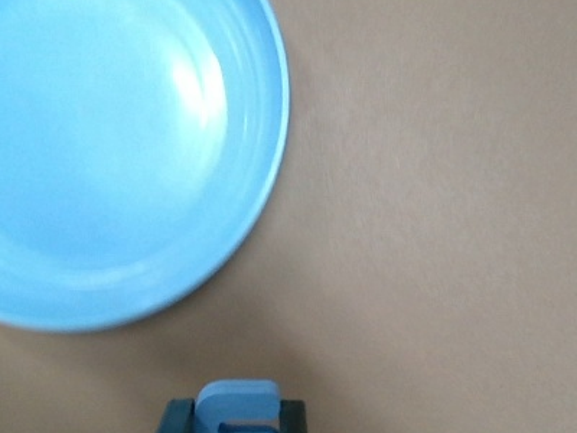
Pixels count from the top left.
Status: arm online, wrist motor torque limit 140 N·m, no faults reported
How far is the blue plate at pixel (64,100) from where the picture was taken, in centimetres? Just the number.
25.6
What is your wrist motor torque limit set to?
140 N·m
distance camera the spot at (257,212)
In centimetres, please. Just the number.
23.4
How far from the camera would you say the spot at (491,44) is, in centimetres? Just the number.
26.1
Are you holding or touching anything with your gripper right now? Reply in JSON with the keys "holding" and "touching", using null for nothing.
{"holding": null, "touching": null}
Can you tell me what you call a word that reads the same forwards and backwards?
A palindrome
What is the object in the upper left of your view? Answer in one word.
Plate
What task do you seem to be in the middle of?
Unclear, perhaps reaching for a plate
